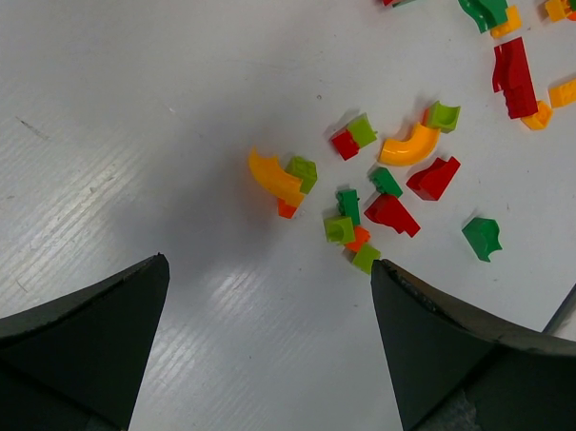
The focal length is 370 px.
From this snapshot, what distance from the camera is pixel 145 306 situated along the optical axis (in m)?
0.13

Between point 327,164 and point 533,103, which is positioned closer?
point 327,164

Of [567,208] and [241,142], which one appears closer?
[241,142]

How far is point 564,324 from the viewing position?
0.33 m

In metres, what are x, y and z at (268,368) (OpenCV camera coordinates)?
(-0.013, 0.101, 0.243)

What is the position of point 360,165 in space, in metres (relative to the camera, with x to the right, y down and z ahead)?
(0.048, -0.034, 0.250)

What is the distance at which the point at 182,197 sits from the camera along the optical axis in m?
0.22

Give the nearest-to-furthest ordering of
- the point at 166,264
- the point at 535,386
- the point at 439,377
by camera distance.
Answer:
the point at 535,386
the point at 439,377
the point at 166,264

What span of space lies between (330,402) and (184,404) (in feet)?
0.33

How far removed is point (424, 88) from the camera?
0.26 m

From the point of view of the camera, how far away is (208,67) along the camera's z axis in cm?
21.4

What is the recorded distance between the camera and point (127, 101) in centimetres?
20.2

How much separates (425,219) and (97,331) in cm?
23.3

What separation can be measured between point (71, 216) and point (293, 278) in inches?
5.29

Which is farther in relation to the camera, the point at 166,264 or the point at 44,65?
the point at 44,65

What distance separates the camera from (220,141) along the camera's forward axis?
0.22m

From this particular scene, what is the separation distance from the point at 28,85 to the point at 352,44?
0.614 ft

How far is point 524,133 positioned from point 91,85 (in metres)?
0.31

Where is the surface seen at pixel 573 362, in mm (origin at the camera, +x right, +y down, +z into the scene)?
(36, 19, 47)

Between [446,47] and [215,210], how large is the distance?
0.648ft

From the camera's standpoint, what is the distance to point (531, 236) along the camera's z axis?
1.007 feet

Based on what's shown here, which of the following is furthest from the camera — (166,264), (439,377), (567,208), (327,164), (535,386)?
(567,208)

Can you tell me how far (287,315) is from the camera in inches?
9.59
